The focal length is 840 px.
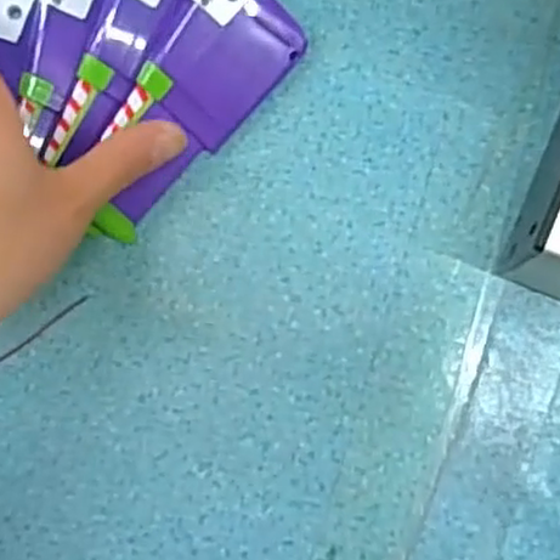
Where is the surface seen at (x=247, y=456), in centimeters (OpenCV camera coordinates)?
(-1.4, 7.3, 34.8)

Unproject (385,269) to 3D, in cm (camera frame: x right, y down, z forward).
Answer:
(4.3, -0.5, 34.8)

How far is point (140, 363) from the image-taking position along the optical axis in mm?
355

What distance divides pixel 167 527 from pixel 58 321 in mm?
99

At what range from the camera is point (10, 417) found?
358 mm

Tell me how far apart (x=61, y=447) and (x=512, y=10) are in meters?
0.27

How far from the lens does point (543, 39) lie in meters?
0.35

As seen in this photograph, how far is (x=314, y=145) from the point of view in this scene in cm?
35.6

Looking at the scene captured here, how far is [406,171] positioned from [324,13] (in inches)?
3.07

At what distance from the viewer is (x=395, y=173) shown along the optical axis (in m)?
0.35

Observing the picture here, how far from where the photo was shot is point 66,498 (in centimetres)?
35.3

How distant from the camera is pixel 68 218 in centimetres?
30.6

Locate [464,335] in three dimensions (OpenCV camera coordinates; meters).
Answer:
(0.074, 0.022, 0.343)

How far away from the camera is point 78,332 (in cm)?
35.9

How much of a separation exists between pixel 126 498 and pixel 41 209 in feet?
0.43

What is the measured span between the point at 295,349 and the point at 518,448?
9.6 centimetres

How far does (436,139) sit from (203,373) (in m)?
0.14

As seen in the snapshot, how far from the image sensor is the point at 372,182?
13.86 inches
